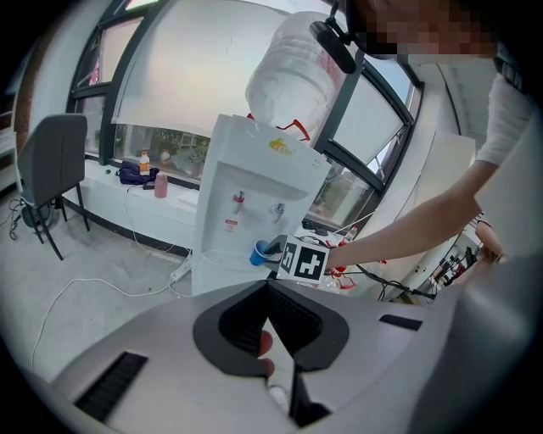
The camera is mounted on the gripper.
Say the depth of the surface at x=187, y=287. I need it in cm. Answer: 62.5 centimeters, roughly.
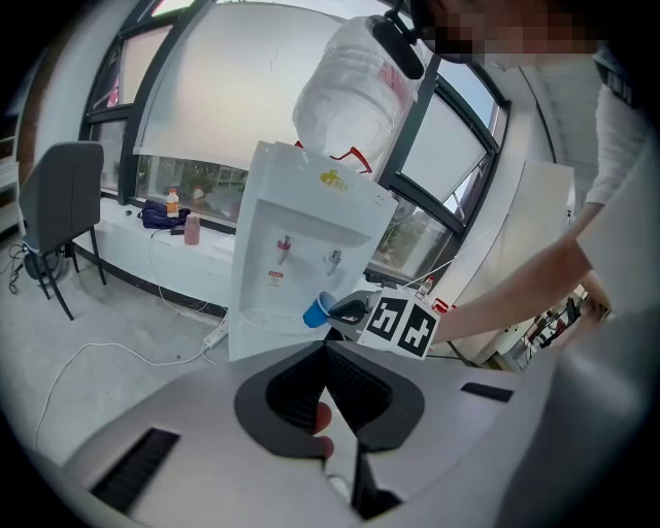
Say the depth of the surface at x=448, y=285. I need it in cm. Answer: 114.7 centimeters, roughly.
